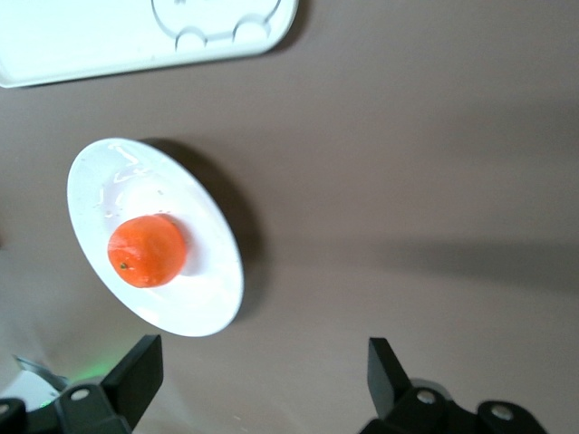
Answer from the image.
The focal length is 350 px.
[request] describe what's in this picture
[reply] A wrist-camera view of a plain grayish-brown surface with an orange citrus fruit on a white oval dish, part of a white tray-like item with a line drawing at the top left, and two black gripper jaws at the bottom edge with a faint green glow near the left one.
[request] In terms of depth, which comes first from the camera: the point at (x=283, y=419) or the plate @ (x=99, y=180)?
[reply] plate @ (x=99, y=180)
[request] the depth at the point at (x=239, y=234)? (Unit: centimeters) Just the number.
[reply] 33.6
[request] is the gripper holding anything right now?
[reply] No, the jaws are open and not touching anything.
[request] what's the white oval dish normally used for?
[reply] It's normally used for serving or holding food.
